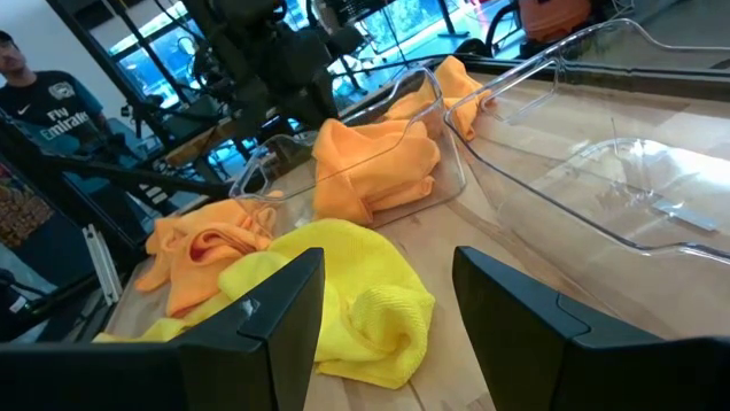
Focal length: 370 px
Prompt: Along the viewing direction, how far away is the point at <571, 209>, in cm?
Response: 30.4 cm.

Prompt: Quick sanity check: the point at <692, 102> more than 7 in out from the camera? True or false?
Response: True.

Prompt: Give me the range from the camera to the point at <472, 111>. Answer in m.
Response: 0.504 m.

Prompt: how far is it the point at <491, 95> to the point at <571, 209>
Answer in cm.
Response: 28.6 cm.

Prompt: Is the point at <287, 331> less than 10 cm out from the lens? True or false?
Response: True.

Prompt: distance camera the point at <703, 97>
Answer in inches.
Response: 13.4 in.

